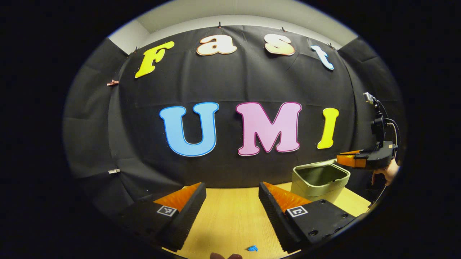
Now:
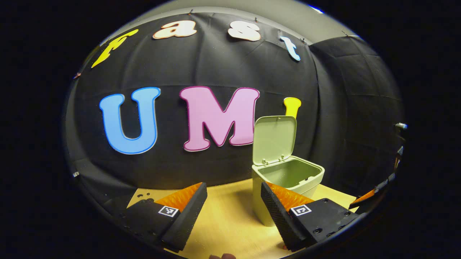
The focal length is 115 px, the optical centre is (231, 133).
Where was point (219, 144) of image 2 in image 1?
[267, 150]
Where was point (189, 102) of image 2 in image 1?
[244, 116]
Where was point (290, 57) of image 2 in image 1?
[324, 67]
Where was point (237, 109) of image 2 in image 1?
[283, 121]
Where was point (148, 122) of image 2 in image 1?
[208, 131]
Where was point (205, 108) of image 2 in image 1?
[257, 121]
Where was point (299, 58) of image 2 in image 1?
[332, 67]
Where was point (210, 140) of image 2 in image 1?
[260, 147]
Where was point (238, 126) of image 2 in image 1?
[283, 136]
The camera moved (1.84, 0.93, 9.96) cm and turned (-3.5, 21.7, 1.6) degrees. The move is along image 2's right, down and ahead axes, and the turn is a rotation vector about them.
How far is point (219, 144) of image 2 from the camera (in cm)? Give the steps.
In image 1: (267, 150)
Lens distortion: small
Corrected for the turn = (267, 150) rotated by (3.5, -21.7, -1.6) degrees = (223, 142)
Shift in x = 223 - 219 = 4 px, too small to triangulate
Estimated depth ≈ 50.1 cm
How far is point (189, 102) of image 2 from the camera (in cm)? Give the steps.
In image 1: (244, 116)
Lens distortion: too large to triangulate
Estimated depth ≈ 40.3 cm
